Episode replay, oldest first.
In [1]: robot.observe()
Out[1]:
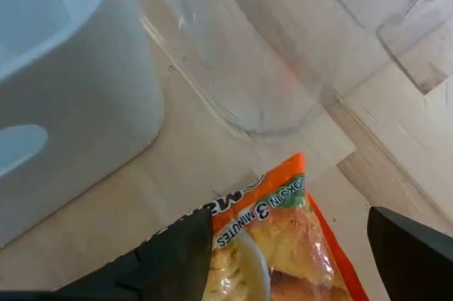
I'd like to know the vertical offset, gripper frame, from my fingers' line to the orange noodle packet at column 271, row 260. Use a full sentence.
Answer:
To bring the jaws onto the orange noodle packet at column 271, row 260 vertically in the wrist view, the gripper should travel 6 mm down.
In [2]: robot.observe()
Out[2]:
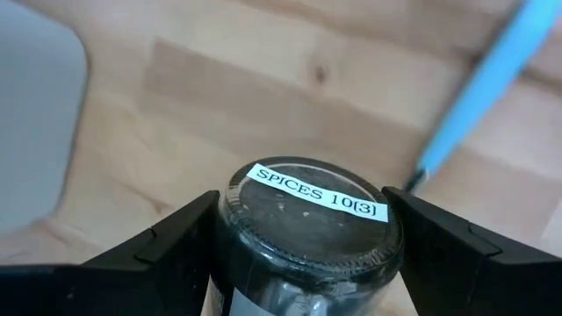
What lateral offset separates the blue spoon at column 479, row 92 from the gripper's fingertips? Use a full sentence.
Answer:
The sideways correction needed to align the end effector with the blue spoon at column 479, row 92 is 78 mm to the right.
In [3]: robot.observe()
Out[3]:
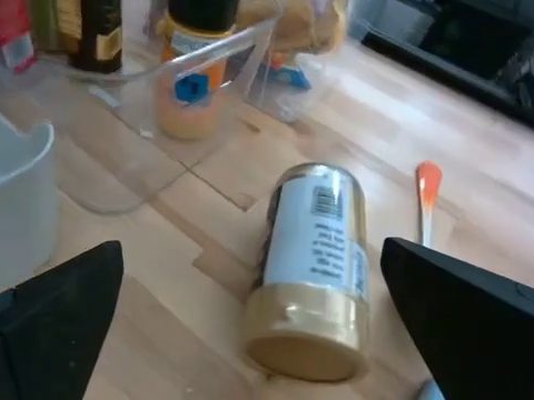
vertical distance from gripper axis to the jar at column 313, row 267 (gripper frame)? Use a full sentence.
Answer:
In the wrist camera image, the vertical offset of the jar at column 313, row 267 from the gripper's pointing line is 33 mm down.
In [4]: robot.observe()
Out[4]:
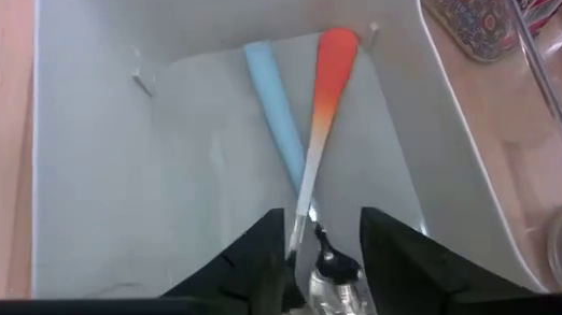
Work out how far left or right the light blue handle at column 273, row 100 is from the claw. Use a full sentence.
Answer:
Relative to the jaws, the side-to-side position of the light blue handle at column 273, row 100 is 23 mm to the left.
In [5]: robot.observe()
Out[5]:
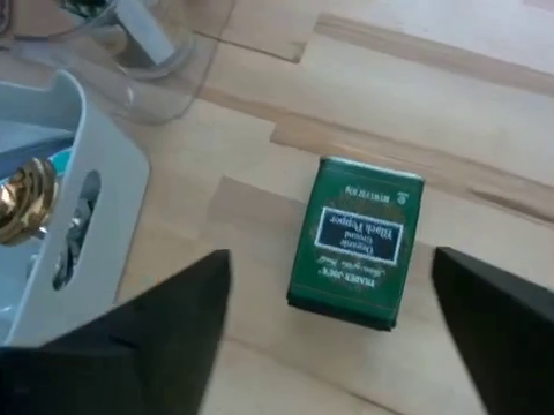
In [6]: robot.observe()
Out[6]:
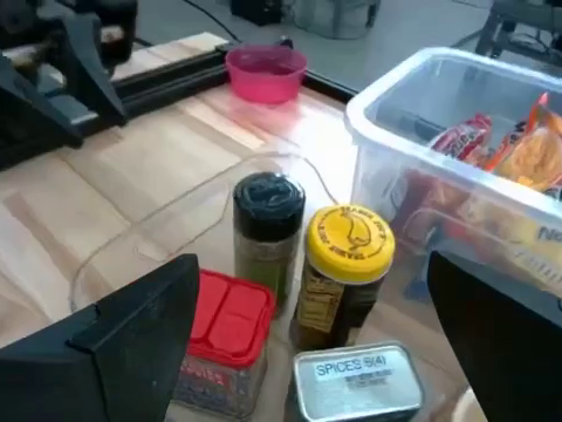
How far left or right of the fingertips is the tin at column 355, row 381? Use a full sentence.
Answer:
Relative to the jaws, the side-to-side position of the tin at column 355, row 381 is 23 mm to the right.
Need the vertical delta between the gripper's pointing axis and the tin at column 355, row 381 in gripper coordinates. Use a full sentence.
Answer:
In tool coordinates, the vertical delta from the gripper's pointing axis to the tin at column 355, row 381 is 86 mm down.
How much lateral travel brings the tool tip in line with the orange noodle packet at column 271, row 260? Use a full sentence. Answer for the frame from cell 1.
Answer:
The TCP must translate sideways to align with the orange noodle packet at column 271, row 260, by 9 mm to the left.
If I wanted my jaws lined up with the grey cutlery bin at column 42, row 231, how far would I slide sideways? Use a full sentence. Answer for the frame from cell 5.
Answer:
In the left-right direction, the grey cutlery bin at column 42, row 231 is displaced from the claw by 130 mm to the left.
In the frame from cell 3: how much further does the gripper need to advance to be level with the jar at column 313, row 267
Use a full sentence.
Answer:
Along the gripper's pointing direction, the jar at column 313, row 267 lies ahead of the fingertips by 51 mm.
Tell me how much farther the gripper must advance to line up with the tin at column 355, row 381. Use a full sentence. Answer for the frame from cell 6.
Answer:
Along the gripper's pointing direction, the tin at column 355, row 381 lies ahead of the fingertips by 48 mm.
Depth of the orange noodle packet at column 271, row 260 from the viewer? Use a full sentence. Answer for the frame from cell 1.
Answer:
The distance between the lens and the orange noodle packet at column 271, row 260 is 101 mm.
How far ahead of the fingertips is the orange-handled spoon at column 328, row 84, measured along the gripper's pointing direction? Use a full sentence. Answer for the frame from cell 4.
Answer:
The remaining forward travel before the fingers are even with the orange-handled spoon at column 328, row 84 is 95 mm.
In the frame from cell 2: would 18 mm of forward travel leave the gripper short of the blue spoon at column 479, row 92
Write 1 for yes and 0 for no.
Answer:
1
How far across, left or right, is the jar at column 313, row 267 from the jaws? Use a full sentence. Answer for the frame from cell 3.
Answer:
The TCP must translate sideways to align with the jar at column 313, row 267, by 29 mm to the right.
